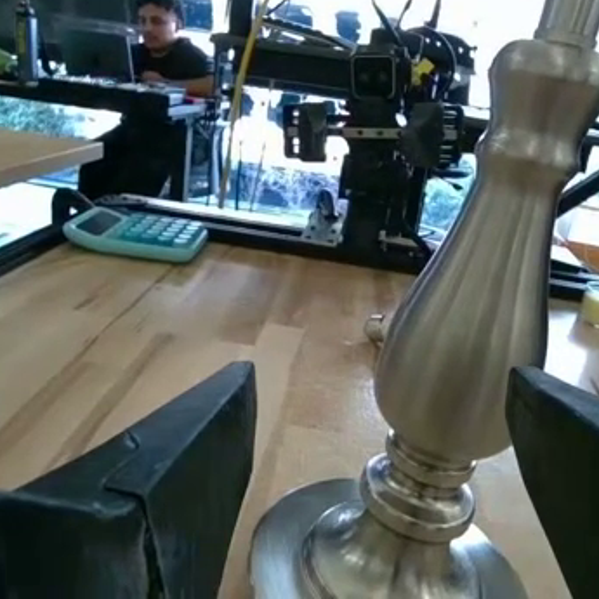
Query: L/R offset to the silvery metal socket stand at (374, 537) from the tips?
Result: right 1.4 cm
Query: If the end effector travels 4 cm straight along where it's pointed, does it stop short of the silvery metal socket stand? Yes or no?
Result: yes
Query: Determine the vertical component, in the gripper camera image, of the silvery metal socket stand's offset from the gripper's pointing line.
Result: down 12.1 cm
